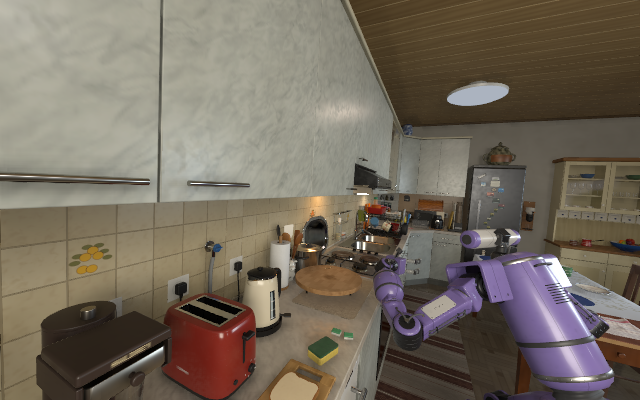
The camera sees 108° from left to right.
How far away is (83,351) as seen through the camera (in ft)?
1.35

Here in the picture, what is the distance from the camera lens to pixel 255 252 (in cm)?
126.7

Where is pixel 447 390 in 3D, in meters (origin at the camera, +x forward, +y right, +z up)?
(1.729, 0.940, -1.404)

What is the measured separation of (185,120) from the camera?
453 mm

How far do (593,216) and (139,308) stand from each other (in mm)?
4920

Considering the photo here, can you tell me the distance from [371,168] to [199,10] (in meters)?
1.61

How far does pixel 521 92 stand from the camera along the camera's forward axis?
265.7cm

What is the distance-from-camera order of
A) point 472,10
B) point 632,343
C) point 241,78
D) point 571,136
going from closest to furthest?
point 241,78
point 632,343
point 472,10
point 571,136

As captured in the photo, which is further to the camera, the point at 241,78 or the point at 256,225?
the point at 256,225

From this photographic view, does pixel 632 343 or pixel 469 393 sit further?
pixel 469 393

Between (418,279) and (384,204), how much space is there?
1.39 metres

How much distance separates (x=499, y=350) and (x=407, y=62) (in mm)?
2842

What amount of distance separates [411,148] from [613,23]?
7.685ft

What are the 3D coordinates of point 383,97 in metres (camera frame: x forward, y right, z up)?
(2.128, 0.576, 0.930)

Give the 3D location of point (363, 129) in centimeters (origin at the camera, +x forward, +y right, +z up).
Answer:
(160.8, 29.8, 48.3)

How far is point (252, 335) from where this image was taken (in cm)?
64.9

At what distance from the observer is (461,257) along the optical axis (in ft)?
12.01

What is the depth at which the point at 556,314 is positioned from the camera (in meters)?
0.82

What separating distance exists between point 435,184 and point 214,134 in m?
3.92

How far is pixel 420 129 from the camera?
4.19m

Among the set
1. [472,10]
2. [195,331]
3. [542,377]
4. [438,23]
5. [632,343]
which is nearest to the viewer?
[195,331]

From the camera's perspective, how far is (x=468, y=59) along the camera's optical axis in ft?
6.79
